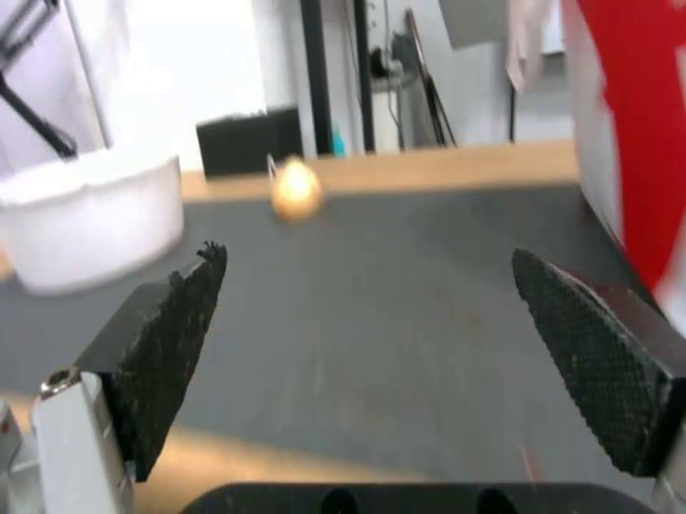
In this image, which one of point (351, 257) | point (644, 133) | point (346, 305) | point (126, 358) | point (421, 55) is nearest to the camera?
point (126, 358)

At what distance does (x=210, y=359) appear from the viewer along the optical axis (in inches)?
11.32

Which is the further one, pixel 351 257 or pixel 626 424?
pixel 351 257

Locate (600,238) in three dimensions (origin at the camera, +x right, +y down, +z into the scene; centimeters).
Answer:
(25.9, -1.3, 35.2)

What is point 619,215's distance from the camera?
0.242 metres

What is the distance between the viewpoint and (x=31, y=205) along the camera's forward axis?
35.7 centimetres

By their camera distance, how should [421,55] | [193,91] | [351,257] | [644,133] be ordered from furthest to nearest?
1. [421,55]
2. [193,91]
3. [351,257]
4. [644,133]

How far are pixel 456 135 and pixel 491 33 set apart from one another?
4.457 ft

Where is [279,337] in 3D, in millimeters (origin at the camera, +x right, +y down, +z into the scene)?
(-56, 52, 299)

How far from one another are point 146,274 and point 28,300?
0.470ft

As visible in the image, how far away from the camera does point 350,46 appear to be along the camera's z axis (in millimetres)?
1412

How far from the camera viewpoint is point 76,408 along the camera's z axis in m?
0.064

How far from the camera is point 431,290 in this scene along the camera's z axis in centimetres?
32.5

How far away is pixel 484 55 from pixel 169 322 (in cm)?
308.4

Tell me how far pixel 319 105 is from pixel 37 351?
775 mm

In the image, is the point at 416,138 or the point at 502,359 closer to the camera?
the point at 502,359

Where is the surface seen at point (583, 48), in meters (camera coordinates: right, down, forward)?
(0.170, -0.111, 0.248)

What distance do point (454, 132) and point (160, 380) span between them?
10.324 feet

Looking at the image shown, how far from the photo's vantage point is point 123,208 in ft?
1.299

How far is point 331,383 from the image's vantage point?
0.250m

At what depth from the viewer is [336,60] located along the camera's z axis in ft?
4.292

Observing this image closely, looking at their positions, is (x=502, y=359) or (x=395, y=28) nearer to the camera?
(x=502, y=359)
